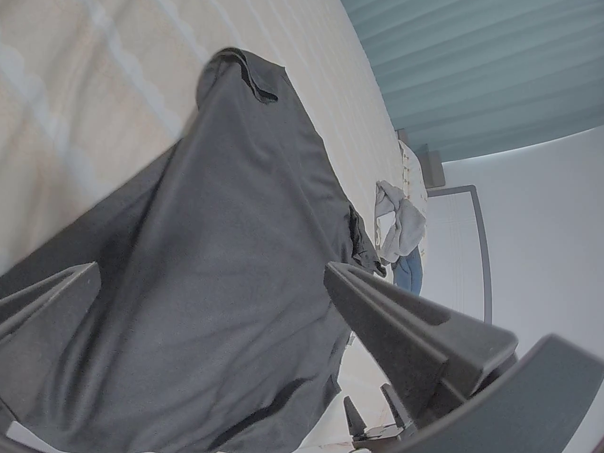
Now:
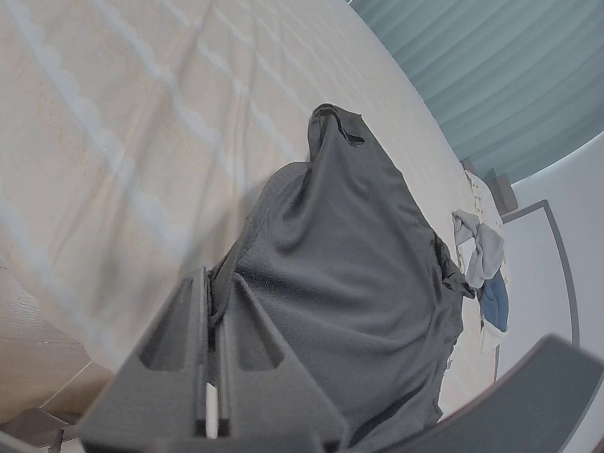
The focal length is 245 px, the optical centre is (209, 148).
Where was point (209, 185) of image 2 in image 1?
[12, 154]
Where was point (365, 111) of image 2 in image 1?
[292, 64]
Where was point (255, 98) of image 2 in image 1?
[121, 32]
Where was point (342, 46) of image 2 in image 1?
out of view
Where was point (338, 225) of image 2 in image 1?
[211, 205]
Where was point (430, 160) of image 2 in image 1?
[363, 128]
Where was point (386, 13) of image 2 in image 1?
out of view
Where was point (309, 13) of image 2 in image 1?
out of view
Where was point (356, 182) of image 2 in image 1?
[254, 150]
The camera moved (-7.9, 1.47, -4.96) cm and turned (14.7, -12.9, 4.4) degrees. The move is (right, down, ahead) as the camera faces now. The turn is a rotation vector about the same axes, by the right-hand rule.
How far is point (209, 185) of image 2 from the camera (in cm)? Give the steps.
Same point in image 1: (12, 154)
Lens distortion: too large to triangulate
Depth by eye ≈ 17.7 cm
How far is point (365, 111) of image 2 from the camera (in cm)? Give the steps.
Same point in image 1: (292, 64)
Lens distortion: too large to triangulate
Depth by eye ≈ 40.2 cm
